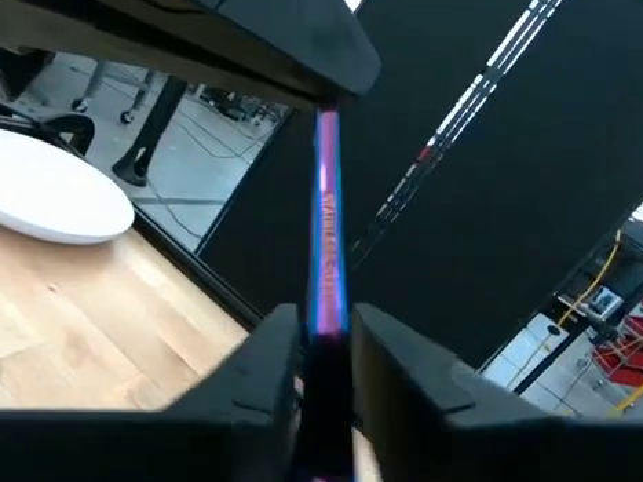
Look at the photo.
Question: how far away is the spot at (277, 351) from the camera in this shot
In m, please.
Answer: ~0.08 m

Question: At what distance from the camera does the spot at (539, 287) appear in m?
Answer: ~1.40 m

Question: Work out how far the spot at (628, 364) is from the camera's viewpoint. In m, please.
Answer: ~3.92 m

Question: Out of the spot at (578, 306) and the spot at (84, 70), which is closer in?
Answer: the spot at (578, 306)

